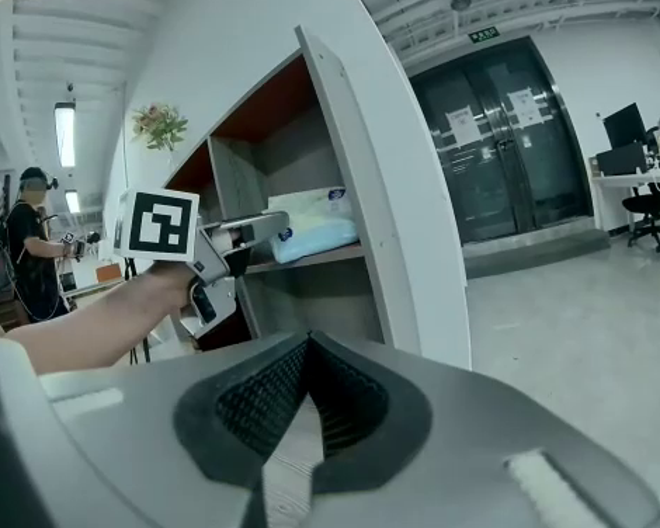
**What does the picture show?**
A person's arm with a marker-tagged gripper reaches toward a soft package on a cabinet shelf, in an office-like room with dark double doors and another person in the background.

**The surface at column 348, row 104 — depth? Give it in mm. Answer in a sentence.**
It's roughly 260 millimeters from the lens.

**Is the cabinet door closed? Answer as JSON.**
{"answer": "no"}

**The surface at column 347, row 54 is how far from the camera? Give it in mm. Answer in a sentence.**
It's about 273 millimeters away.

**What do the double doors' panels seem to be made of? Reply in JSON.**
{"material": "glass"}

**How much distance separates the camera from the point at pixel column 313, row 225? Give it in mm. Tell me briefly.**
Looks like 284 millimeters.

